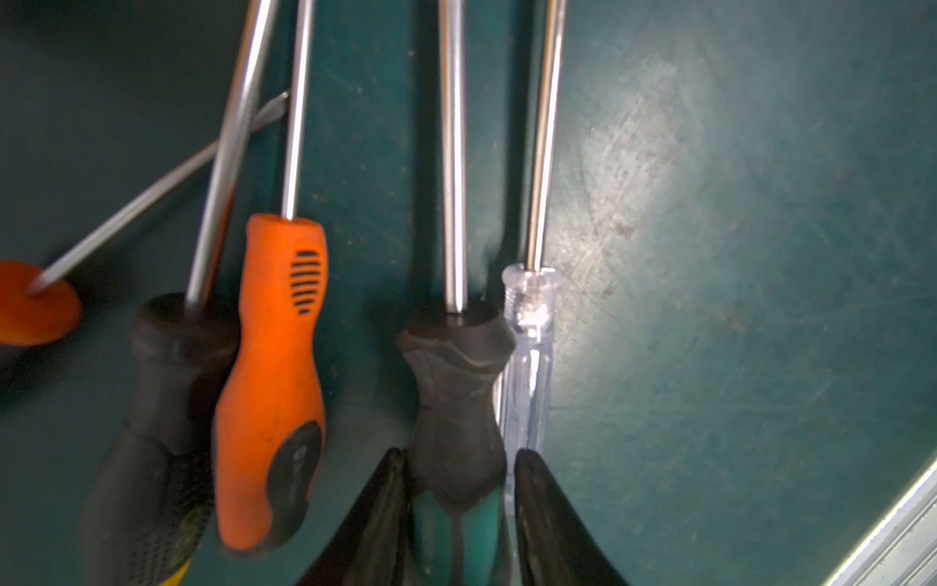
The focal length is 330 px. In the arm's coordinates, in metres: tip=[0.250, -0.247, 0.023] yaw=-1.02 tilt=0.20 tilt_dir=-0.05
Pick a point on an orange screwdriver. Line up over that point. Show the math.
Orange screwdriver: at (271, 411)
Going straight down, the gripper lands at: (465, 472)
Gap right in the image ≈ -0.047 m
Gap up in the image ≈ 0.027 m
Image right, in the arm's axes = (cos(yaw), sin(yaw)) = (cos(-1.02), sin(-1.02)) = (0.523, -0.852)
Image up, in the arm's axes = (-sin(yaw), cos(yaw)) = (0.852, 0.523)
Move = gap right × image right + gap up × image up = -0.047 × (0.523, -0.852) + 0.027 × (0.852, 0.523) = (-0.002, 0.054) m
Target = tip + move = (0.250, -0.247) + (-0.002, 0.054) = (0.248, -0.193) m
Distance to move = √((-0.002)² + 0.054²) = 0.054 m
Lined up already (within 0.02 m)? 0.054 ≥ 0.02, so no
